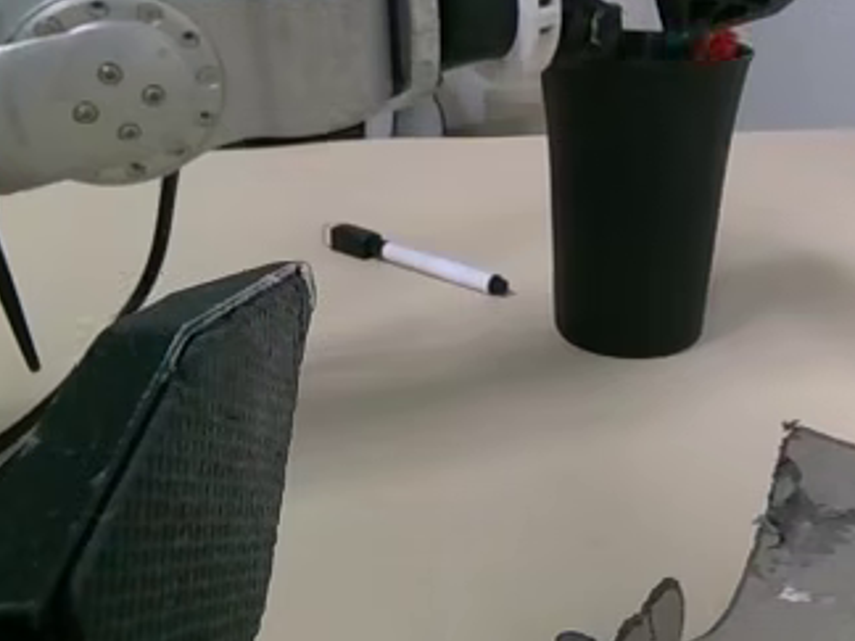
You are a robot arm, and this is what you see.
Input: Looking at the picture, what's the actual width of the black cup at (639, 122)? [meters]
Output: ~0.062 m
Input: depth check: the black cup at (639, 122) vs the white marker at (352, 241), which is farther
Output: the white marker
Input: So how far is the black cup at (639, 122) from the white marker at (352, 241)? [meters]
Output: ~0.187 m
